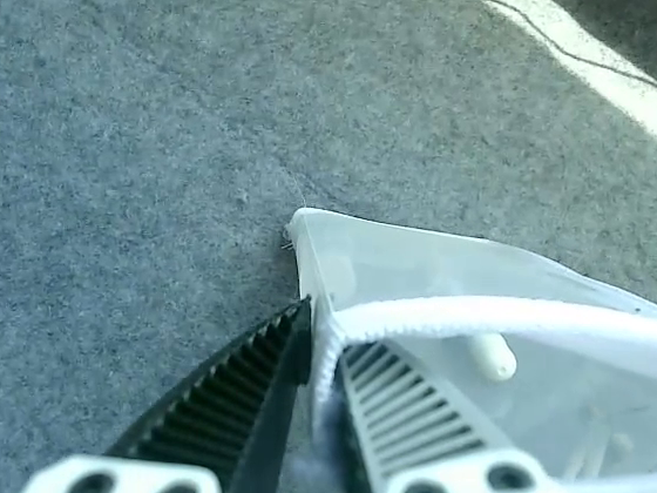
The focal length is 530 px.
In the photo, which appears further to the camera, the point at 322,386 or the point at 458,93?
the point at 458,93

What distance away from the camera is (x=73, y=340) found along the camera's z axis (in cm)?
28.8

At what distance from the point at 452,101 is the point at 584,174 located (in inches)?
3.69

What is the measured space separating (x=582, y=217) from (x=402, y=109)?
0.128 metres

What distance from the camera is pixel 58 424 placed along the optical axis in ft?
0.912

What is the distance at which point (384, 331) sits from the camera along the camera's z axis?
0.368 ft

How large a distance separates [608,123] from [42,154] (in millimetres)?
349

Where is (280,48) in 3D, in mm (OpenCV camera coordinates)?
(-30, -126, 338)

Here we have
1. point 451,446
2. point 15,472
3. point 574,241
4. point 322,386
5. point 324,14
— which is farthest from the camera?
point 324,14

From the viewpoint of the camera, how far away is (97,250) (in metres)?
0.300

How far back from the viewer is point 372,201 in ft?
1.042

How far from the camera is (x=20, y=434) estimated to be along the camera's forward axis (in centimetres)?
27.6

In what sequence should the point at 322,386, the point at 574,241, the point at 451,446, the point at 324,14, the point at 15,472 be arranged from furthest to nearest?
the point at 324,14 → the point at 574,241 → the point at 15,472 → the point at 322,386 → the point at 451,446

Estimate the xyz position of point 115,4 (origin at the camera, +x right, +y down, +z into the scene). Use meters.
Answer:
(-0.136, -0.155, 0.337)

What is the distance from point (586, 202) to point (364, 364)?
0.268m

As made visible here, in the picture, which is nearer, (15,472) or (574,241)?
(15,472)

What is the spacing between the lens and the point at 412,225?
0.315m

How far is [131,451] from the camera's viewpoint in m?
0.084

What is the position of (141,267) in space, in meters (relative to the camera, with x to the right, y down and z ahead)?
(-0.105, 0.012, 0.300)

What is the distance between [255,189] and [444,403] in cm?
23.5

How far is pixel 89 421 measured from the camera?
0.279 metres

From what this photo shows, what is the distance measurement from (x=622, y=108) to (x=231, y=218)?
0.260m

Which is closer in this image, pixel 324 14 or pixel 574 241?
pixel 574 241
